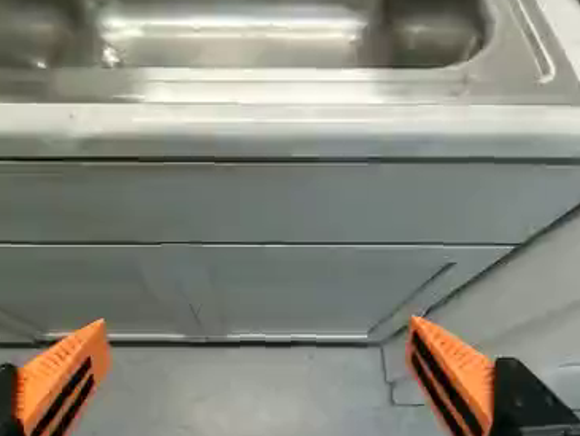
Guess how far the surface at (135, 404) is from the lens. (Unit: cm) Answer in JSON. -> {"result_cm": 94.9}
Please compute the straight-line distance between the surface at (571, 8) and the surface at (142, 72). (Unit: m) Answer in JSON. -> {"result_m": 0.412}
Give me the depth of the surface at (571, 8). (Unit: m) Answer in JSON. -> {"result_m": 0.401}
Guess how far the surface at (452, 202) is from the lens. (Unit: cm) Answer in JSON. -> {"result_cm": 40.6}
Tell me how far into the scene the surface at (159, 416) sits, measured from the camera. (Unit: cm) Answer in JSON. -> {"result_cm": 94.3}
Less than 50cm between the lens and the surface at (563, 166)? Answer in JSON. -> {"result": true}
